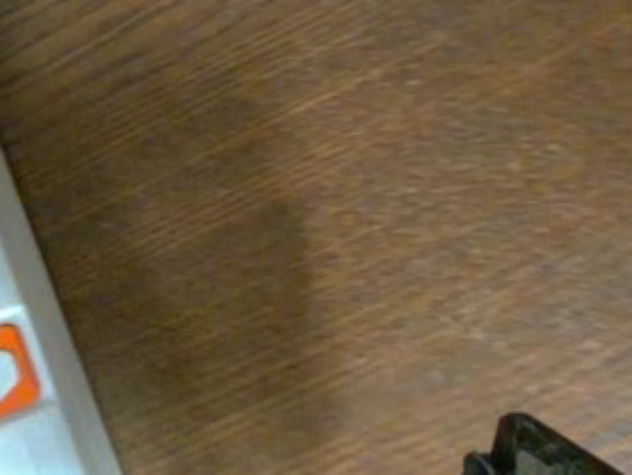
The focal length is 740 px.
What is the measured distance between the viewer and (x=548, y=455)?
3.39 inches

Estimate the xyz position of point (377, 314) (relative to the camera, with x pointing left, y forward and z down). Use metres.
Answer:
(-0.012, 0.156, 0.015)

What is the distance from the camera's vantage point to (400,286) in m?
0.16

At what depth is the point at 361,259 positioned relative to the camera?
0.515ft

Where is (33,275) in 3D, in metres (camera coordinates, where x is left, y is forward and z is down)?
(0.059, 0.148, 0.008)

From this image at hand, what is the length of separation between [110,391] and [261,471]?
0.04 metres

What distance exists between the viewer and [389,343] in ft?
0.51

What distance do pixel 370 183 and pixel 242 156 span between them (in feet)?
0.09

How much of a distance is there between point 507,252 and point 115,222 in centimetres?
8.2

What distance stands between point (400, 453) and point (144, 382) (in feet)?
0.18

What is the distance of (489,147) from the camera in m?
0.16

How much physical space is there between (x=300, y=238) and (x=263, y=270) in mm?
10

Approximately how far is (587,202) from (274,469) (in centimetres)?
8.2

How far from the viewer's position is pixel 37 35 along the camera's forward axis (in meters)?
0.16

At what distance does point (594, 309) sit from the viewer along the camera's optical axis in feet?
0.51

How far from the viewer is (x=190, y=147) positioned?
0.16 meters

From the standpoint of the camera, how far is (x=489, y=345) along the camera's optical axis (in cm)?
15.4

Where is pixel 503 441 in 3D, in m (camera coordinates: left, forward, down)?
(-0.023, 0.098, 0.025)
